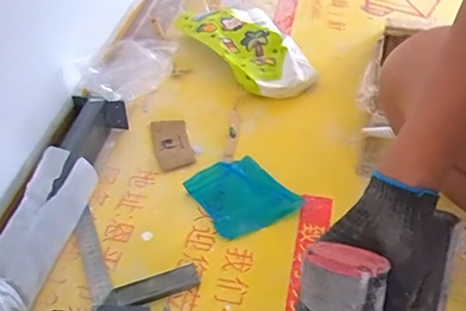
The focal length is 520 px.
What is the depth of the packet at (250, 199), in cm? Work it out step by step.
Endpoints: (220, 236), (299, 195)
Real size ≈ 13.6 cm
Size in pixels = √((299 − 220)² + (236 − 195)²) = 89 px
Depth = focal length × real size ÷ size in pixels = 520 × 13.6 ÷ 89 = 79.5 cm
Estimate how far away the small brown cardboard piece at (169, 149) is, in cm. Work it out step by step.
Endpoints: (163, 120), (179, 169)
Real size ≈ 8.5 cm
Size in pixels = √((179 − 163)² + (169 − 120)²) = 52 px
Depth = focal length × real size ÷ size in pixels = 520 × 8.5 ÷ 52 = 85.0 cm
